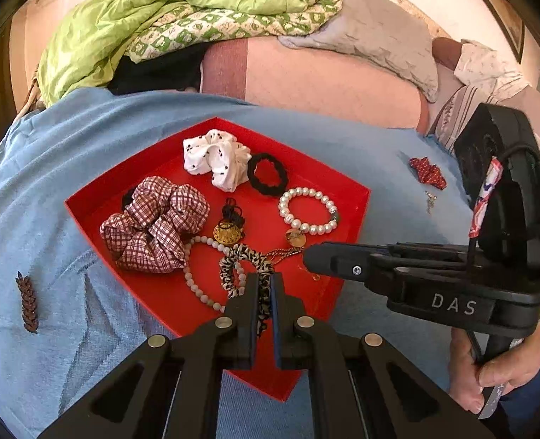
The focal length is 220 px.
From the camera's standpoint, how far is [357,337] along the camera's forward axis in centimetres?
15.5

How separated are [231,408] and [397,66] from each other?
0.852 metres

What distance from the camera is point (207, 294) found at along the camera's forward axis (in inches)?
6.09

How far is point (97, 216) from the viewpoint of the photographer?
0.559ft

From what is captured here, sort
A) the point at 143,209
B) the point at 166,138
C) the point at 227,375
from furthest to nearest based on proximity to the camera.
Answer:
the point at 166,138, the point at 143,209, the point at 227,375

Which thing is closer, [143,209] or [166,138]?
[143,209]

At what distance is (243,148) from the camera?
0.251 meters

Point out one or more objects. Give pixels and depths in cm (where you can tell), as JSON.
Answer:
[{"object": "red tray", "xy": [355, 212]}, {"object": "red bow", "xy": [428, 171], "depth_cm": 36.7}, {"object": "green quilt", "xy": [133, 32]}, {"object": "pearl bracelet", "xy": [308, 210]}, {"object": "brown wheat-shaped clip", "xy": [28, 301]}, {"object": "black-and-cream patterned hair band", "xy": [245, 262]}]

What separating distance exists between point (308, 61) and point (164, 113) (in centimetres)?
37.2

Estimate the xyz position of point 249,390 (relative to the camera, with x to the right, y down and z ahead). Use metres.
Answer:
(-0.013, 0.116, 0.114)

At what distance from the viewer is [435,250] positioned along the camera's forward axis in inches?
4.55

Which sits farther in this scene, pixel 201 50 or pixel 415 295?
pixel 201 50

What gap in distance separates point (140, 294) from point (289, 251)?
13.5cm

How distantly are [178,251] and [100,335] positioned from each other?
9.5 centimetres

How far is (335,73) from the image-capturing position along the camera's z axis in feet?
1.543

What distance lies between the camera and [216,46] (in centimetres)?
39.1

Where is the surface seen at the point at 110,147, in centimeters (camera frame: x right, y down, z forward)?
(-22.6, -10.5, 23.7)

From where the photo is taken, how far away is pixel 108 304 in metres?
0.126
